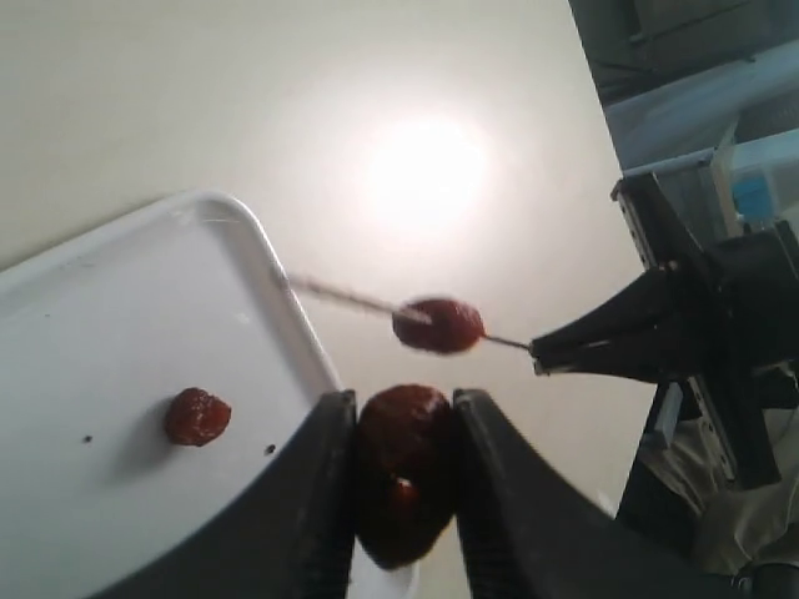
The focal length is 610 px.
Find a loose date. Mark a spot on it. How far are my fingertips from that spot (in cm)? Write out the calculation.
Where the fingertips would meet: pixel (405, 435), depth: about 12.0 cm
Loose date: pixel (199, 417), depth: about 25.4 cm
Ahead = object depth - fingertip depth = 25.4 - 12.0 = 13.4 cm
Right of the fingertips: about -8.3 cm
Down from the fingertips: about 2.8 cm
Distance = sqrt(ahead^2 + right^2 + down^2) = sqrt(13.4^2 + (-8.3)^2 + 2.8^2) = 16.0 cm
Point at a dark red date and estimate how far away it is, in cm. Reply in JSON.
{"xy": [402, 469], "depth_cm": 9.9}
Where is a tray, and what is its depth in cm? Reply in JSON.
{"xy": [125, 323], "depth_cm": 25.5}
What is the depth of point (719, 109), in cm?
201.1
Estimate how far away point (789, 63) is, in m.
1.934
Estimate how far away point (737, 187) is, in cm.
166.3
